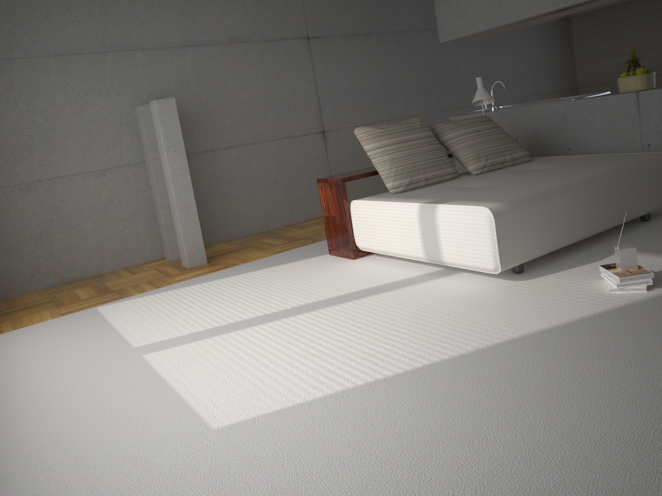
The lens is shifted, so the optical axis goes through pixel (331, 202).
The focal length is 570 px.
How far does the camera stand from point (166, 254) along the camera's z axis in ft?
20.5

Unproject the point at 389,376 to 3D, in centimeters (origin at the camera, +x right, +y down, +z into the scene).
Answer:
(27, 81, 265)

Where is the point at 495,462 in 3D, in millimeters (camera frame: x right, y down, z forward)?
(548, 868, 1903)

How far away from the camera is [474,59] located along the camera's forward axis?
8948 millimetres

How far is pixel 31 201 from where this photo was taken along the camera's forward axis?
5.74m

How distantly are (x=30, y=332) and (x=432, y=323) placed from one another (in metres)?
3.08

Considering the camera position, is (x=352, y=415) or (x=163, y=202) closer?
(x=352, y=415)

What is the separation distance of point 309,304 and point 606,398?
211 cm

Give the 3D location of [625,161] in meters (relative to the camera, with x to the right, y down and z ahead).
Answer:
(2.34, -0.33, 4.54)

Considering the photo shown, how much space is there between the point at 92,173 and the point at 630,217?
5.11 meters

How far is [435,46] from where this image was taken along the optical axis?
8.51 metres

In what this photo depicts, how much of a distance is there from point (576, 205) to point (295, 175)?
13.1ft

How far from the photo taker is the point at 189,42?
6542mm

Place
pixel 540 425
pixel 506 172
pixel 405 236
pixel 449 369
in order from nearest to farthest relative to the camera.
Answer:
pixel 540 425 → pixel 449 369 → pixel 405 236 → pixel 506 172

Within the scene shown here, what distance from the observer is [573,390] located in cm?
227

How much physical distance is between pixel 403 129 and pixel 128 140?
307cm

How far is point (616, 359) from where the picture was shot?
246 cm

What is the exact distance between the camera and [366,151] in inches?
195

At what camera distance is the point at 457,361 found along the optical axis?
2.68 m

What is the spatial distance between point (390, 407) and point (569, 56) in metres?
9.47

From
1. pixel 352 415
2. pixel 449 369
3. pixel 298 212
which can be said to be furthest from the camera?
pixel 298 212

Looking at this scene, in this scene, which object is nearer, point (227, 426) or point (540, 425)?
point (540, 425)

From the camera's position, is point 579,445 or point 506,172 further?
point 506,172
